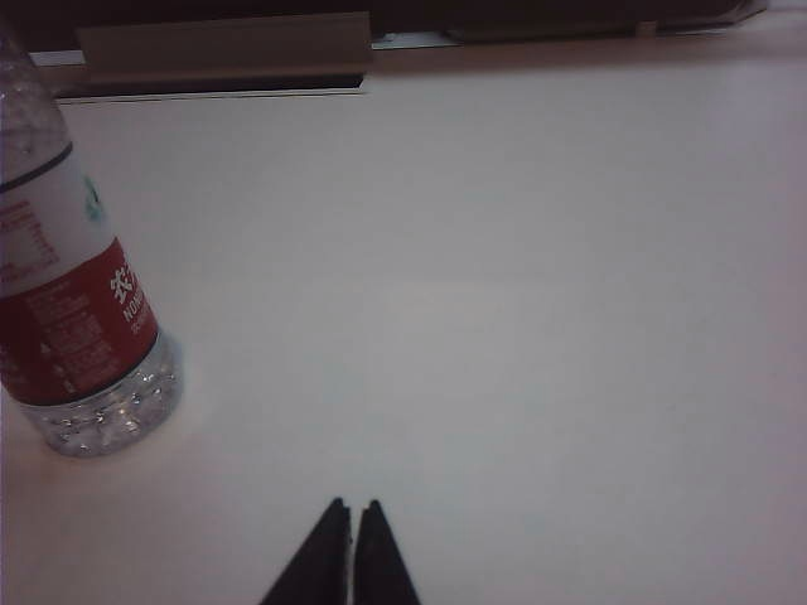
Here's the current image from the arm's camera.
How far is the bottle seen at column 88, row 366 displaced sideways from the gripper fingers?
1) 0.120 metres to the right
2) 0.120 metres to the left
2) 0.120 metres to the left
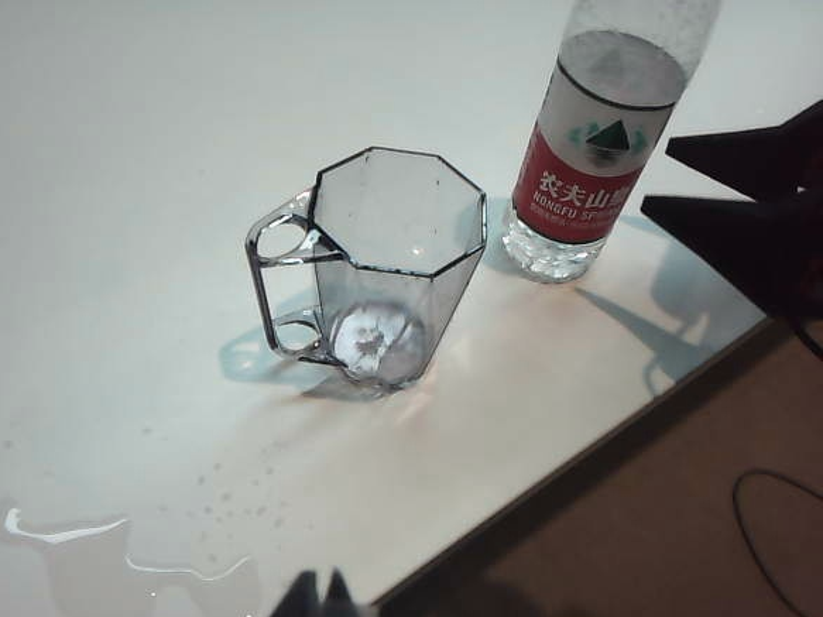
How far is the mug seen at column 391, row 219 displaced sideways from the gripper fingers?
0.011 metres to the right
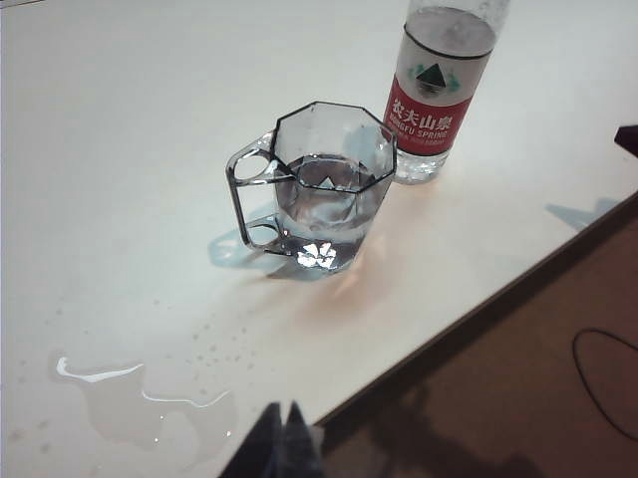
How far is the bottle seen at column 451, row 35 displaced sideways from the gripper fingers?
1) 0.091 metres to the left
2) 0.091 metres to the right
2) 0.091 metres to the right
